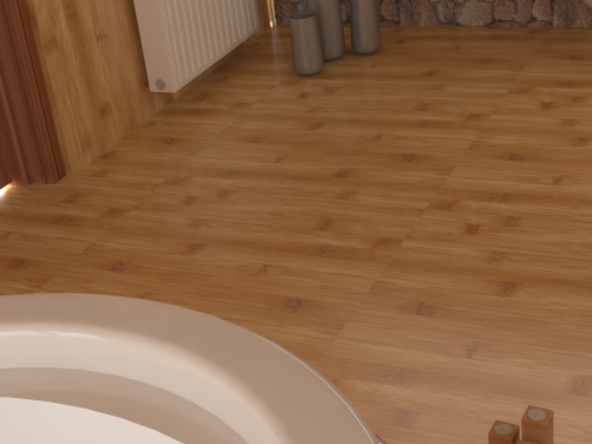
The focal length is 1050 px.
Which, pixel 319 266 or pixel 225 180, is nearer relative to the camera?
pixel 319 266

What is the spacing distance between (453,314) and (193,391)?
1345 millimetres

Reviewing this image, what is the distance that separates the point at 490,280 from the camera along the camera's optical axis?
8.13ft

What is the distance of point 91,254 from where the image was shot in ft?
9.24

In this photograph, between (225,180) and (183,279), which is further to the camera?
(225,180)

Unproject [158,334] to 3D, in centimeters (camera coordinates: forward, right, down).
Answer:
(113, -15, 12)

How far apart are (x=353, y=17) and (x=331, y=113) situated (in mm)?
596

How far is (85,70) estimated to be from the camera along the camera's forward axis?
3320 mm

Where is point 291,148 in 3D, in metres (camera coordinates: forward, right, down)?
(3.30, -0.02, -0.23)

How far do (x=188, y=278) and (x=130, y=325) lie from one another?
1.49 metres

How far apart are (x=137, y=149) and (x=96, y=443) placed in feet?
7.55

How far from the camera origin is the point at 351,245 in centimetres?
270

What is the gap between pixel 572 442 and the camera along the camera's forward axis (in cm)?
195

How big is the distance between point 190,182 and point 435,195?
0.75 metres

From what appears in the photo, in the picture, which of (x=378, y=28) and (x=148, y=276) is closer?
(x=148, y=276)

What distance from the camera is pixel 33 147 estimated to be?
127 inches

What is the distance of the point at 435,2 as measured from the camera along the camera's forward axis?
4.14 meters

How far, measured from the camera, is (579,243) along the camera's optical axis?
258 cm

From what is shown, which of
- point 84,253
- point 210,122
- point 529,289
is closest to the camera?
point 529,289

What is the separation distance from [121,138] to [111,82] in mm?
201

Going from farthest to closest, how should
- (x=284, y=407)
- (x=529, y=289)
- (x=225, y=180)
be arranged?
(x=225, y=180), (x=529, y=289), (x=284, y=407)

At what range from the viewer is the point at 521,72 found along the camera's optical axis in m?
3.65

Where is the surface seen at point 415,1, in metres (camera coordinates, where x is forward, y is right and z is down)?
(4.17, 0.47, -0.87)
